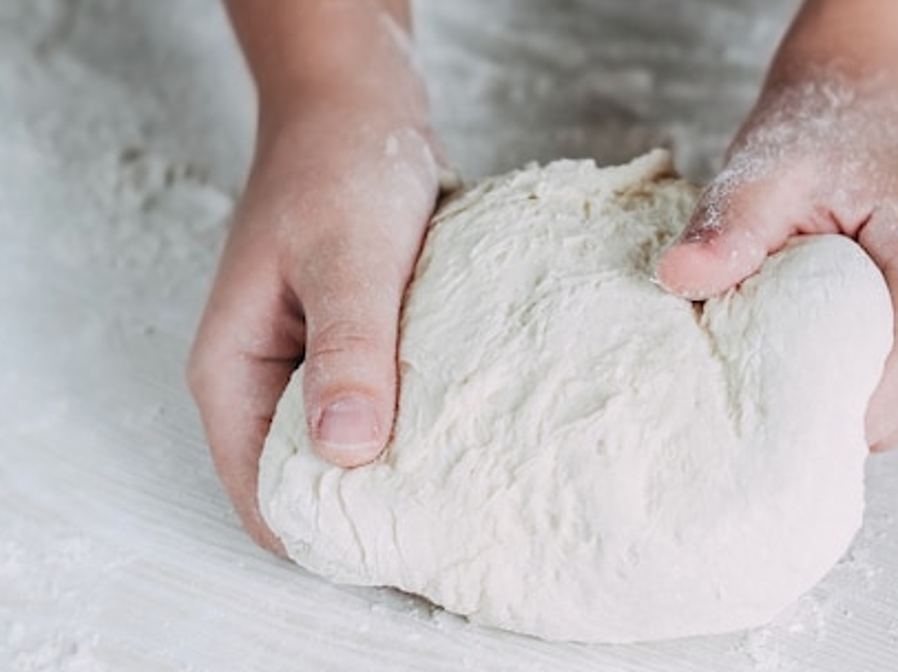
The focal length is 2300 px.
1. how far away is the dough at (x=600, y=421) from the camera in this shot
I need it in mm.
663
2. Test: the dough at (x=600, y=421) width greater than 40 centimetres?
No.
